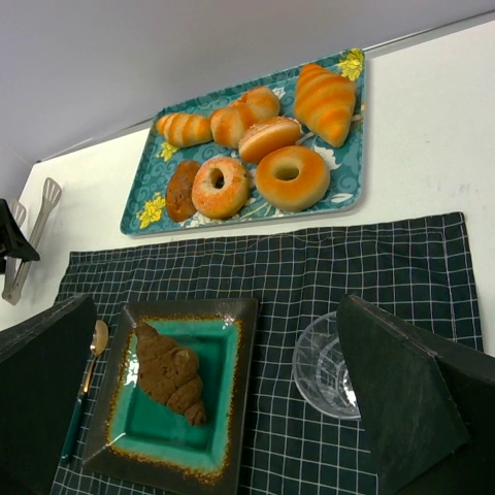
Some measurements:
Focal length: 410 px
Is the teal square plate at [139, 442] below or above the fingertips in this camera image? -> below
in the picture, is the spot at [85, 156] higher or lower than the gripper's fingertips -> higher
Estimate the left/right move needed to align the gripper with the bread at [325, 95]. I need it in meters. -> 0.138 meters right
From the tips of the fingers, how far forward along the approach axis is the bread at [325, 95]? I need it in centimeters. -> roughly 39.5 centimeters
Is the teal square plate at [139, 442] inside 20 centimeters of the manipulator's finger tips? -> no
